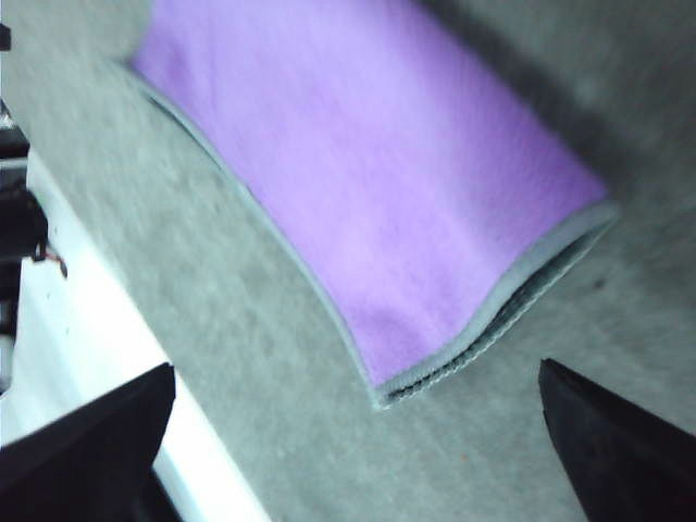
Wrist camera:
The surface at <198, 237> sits 298 mm from the camera.
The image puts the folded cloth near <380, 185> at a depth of 187 mm.
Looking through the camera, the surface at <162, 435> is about 106 mm away.
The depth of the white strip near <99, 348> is 457 mm.
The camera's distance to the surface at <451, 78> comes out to 157 mm.
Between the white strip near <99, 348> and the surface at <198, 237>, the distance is 234 mm.
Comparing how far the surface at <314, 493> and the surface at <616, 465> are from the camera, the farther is the surface at <314, 493>.
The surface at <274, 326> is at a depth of 266 mm.
